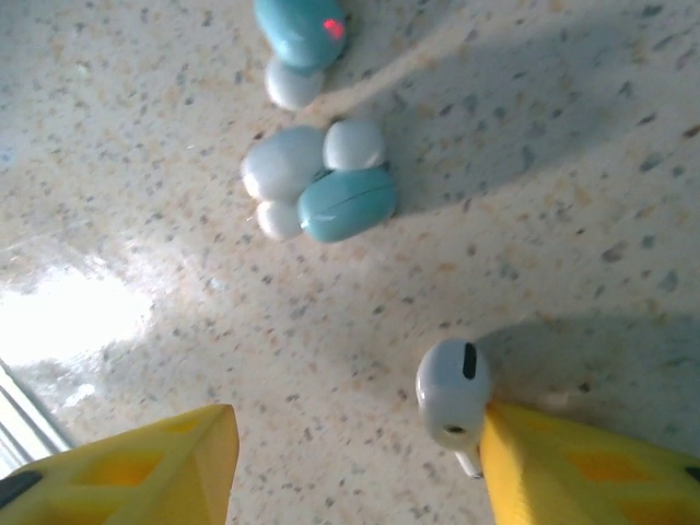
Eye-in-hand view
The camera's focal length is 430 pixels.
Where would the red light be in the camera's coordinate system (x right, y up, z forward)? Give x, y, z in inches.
(-0.1, 1.9, 3.3)
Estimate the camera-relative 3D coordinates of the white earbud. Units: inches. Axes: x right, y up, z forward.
(0.8, -1.0, 3.3)
